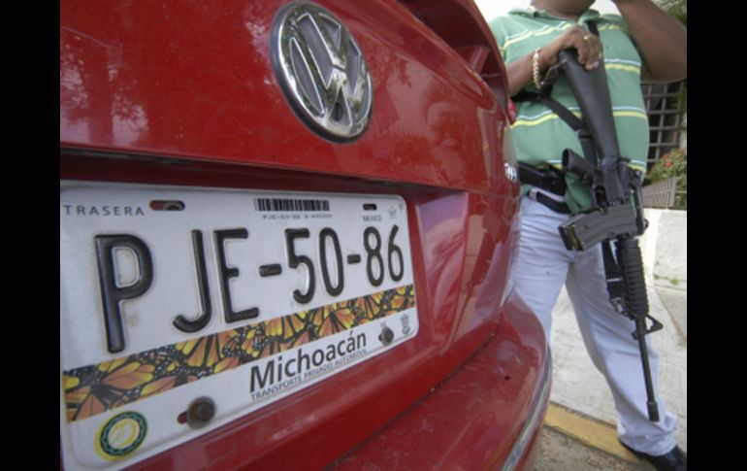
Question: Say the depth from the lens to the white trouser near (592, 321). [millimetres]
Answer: Approx. 1079 mm

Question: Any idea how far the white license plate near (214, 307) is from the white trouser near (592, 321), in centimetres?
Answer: Approx. 97.6 cm

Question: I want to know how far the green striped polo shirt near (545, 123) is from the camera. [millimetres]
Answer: Approx. 984 mm

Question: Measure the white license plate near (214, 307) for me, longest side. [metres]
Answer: Approx. 0.321 m

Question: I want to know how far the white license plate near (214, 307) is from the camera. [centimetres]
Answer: Approx. 39.2 cm

